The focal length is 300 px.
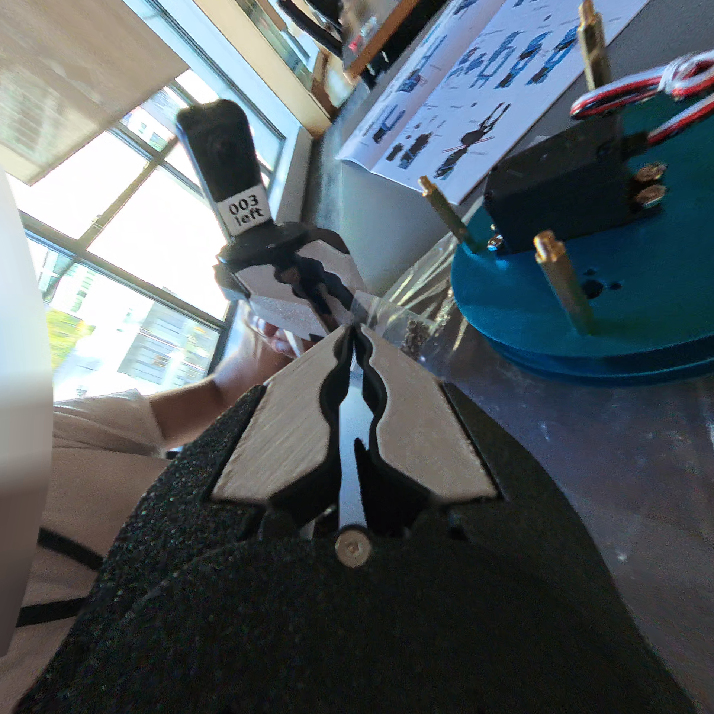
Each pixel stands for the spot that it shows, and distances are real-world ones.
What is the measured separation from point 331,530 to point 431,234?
0.770 feet

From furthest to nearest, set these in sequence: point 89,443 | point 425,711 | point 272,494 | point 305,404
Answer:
point 89,443, point 305,404, point 272,494, point 425,711

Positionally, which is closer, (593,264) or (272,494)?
(272,494)

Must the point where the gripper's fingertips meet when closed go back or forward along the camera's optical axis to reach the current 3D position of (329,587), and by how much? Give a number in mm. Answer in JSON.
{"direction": "back", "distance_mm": 105}

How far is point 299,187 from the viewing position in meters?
3.392

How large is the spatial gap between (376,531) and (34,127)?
238.5 cm

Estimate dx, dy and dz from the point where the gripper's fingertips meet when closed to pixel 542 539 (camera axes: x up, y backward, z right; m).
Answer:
(-0.049, 0.096, 0.036)

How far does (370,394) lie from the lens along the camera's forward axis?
0.108 m

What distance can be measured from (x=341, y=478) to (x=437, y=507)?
143 millimetres

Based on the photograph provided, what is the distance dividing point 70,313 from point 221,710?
6.900 feet

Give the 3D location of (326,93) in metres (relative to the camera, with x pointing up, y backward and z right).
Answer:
(3.854, -4.376, -0.443)

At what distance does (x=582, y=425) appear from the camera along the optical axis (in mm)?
123

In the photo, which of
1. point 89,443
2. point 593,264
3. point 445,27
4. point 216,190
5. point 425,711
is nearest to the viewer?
point 425,711

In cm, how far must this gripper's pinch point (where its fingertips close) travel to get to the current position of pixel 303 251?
9.0

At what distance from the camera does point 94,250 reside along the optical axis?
5.521 feet

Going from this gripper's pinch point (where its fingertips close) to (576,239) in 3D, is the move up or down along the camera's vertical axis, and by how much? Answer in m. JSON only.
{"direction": "up", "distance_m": 0.030}

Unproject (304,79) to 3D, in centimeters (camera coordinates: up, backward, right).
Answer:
(381.7, -412.4, -72.4)

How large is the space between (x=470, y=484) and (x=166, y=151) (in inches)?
127.99

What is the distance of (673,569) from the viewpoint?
0.092 metres

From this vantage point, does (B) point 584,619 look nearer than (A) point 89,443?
Yes

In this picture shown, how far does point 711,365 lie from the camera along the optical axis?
92 millimetres

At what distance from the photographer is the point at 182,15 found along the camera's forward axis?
10.884 ft

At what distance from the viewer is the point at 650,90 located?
9.7 centimetres

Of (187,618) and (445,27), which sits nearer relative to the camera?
(187,618)

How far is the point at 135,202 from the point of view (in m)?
2.039

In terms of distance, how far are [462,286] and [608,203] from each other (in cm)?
6.0

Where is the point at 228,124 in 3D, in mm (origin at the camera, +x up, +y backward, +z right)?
(146, -189, -81)
